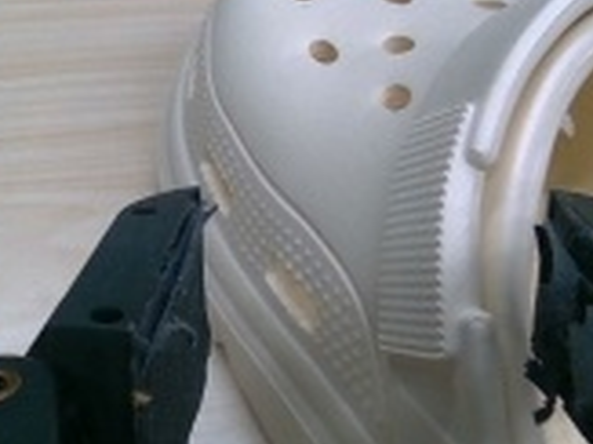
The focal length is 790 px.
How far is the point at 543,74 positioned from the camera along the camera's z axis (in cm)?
10.1

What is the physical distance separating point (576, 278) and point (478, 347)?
15 mm

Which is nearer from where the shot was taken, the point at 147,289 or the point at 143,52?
the point at 147,289

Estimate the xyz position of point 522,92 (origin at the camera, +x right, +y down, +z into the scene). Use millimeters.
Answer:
(29, -17, 100)

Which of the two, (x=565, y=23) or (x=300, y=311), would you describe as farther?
(x=300, y=311)

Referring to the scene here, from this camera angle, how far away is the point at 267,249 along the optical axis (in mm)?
156

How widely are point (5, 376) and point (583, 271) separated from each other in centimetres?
6.4

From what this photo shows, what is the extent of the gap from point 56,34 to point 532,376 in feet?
0.698

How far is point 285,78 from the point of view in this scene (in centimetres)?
16.2

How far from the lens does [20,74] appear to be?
0.807 feet

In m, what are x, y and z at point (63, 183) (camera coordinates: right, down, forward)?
(-0.064, -0.011, 0.219)

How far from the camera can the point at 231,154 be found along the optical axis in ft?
0.546

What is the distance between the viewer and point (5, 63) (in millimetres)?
248

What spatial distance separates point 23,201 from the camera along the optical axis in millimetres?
214

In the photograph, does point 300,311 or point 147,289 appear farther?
point 300,311

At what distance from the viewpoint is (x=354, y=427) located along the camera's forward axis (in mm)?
131

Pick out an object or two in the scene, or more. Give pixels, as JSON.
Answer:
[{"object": "cream perforated foam clog", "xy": [394, 143]}]
